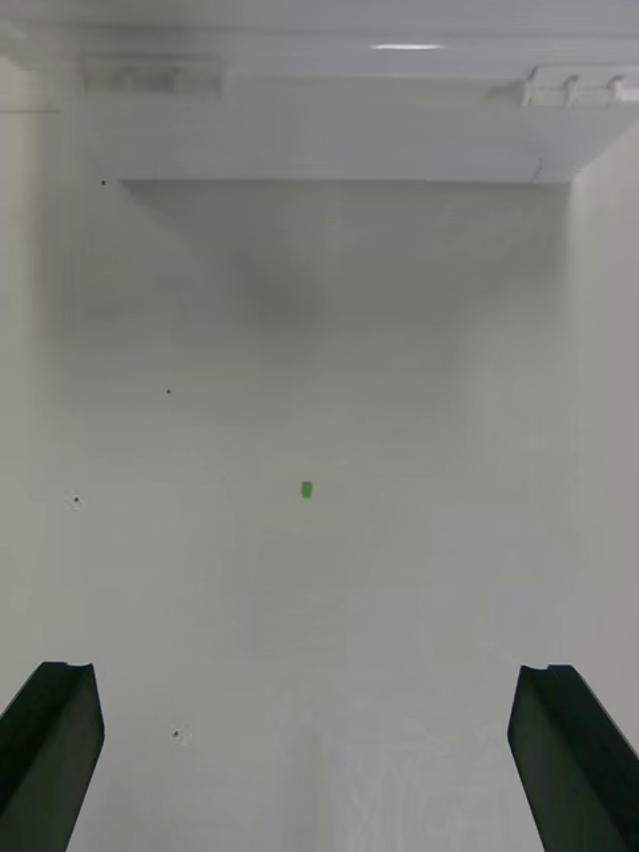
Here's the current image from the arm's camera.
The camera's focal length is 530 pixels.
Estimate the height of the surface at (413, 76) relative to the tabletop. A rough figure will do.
9 cm
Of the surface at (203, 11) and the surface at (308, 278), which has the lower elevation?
The surface at (308, 278)
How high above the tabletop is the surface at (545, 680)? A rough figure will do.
17 cm
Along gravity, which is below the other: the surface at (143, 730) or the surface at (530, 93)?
The surface at (143, 730)
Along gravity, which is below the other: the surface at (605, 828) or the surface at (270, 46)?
The surface at (270, 46)
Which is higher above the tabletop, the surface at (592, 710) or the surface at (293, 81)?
The surface at (592, 710)
